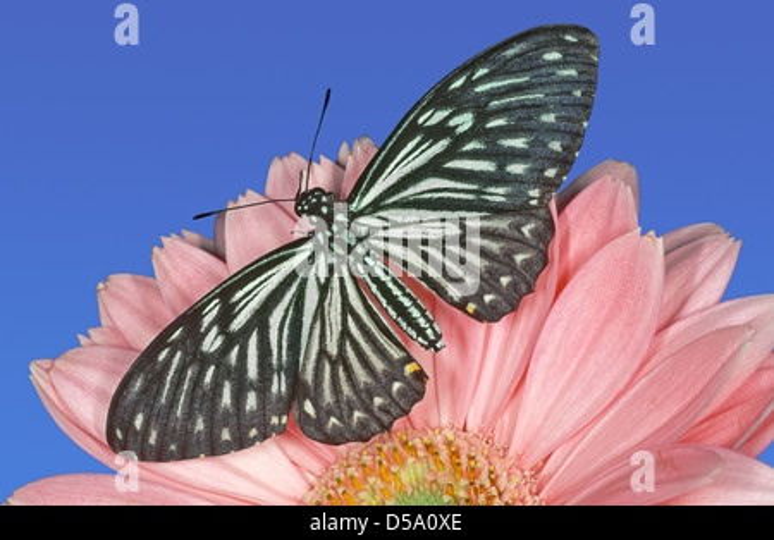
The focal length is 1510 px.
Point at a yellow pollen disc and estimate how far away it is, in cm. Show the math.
Pixel: (427, 472)
Edges: (317, 478), (534, 472)
Span in pixels = √((534 − 317)² + (478 − 472)²) = 217 px
Physical span ≈ 3.2 cm
Depth = focal length × physical span ÷ span in pixels = 1510 × 3.2 ÷ 217 = 22.3 cm
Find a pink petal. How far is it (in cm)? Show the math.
Pixel: (590, 343)
Edges: (525, 465), (651, 236)
Span in pixels = √((651 − 525)² + (465 − 236)²) = 261 px
Physical span ≈ 3.5 cm
Depth = focal length × physical span ÷ span in pixels = 1510 × 3.5 ÷ 261 = 20.2 cm
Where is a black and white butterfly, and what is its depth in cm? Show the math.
Pixel: (331, 308)
Edges: (145, 460), (595, 67)
Span in pixels = √((595 − 145)² + (460 − 67)²) = 597 px
Physical span ≈ 8.0 cm
Depth = focal length × physical span ÷ span in pixels = 1510 × 8.0 ÷ 597 = 20.2 cm
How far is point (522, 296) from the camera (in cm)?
20.4
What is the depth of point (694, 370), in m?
0.19
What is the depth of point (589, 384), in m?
0.20
